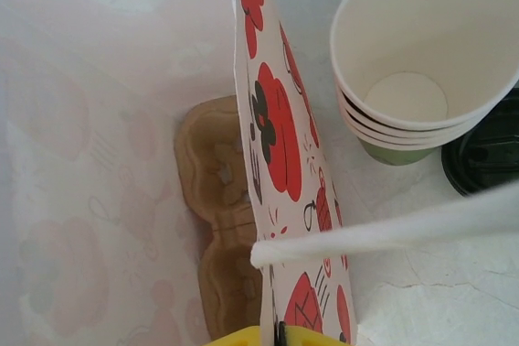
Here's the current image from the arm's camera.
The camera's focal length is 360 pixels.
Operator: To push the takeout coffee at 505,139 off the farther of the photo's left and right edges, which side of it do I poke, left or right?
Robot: right
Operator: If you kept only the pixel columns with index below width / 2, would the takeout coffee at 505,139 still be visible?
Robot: no
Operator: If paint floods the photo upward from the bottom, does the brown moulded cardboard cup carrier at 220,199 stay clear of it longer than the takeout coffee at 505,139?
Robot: no
